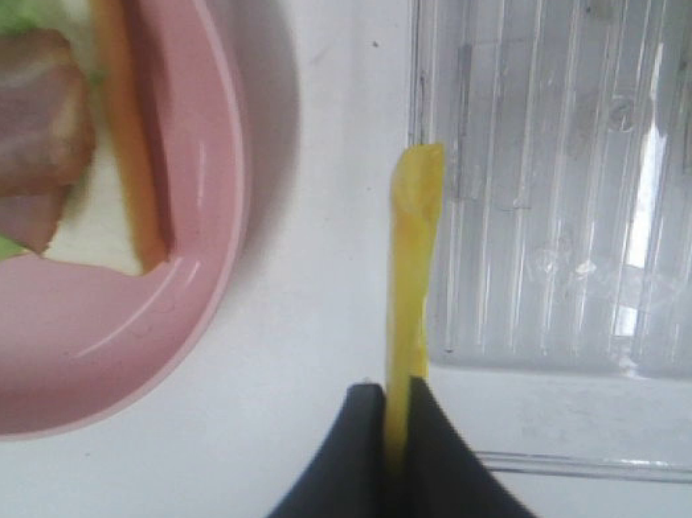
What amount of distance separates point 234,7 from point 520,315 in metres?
0.14

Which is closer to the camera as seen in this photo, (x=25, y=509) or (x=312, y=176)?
(x=312, y=176)

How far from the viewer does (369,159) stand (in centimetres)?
22.2

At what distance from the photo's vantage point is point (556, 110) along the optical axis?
21.8 centimetres

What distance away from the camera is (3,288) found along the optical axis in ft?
0.85

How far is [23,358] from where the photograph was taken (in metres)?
0.26

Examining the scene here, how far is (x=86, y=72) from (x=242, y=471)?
0.17 meters

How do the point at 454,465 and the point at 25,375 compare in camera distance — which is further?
the point at 25,375

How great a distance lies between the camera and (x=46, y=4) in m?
0.19

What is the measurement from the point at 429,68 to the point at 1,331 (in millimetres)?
187

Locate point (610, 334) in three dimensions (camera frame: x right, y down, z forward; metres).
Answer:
(0.094, 0.027, 0.231)

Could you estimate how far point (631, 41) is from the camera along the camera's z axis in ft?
0.69

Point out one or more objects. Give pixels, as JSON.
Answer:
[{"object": "cheese slice", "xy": [409, 262]}]

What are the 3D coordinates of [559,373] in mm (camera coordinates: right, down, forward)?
(78, 42, 239)

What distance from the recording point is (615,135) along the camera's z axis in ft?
0.72

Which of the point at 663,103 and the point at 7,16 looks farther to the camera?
the point at 663,103

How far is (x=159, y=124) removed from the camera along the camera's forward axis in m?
0.22

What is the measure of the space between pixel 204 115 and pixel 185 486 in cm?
15.7
